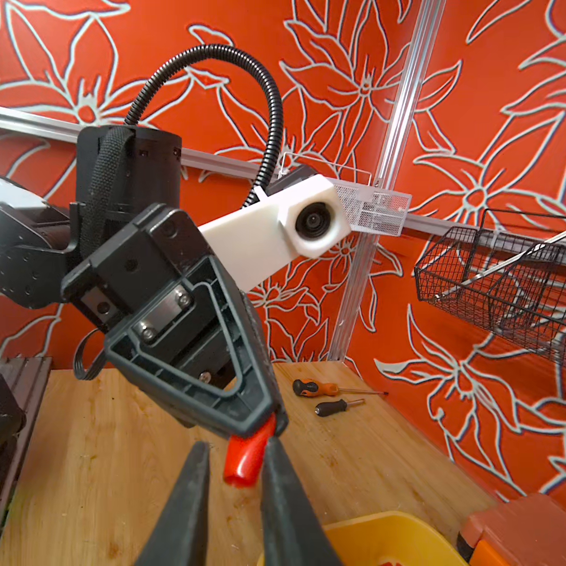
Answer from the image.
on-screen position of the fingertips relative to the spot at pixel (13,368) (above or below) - below
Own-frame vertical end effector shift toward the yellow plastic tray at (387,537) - down
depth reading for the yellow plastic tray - 394mm
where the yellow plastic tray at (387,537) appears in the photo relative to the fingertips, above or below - below
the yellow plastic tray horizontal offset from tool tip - right: 184mm
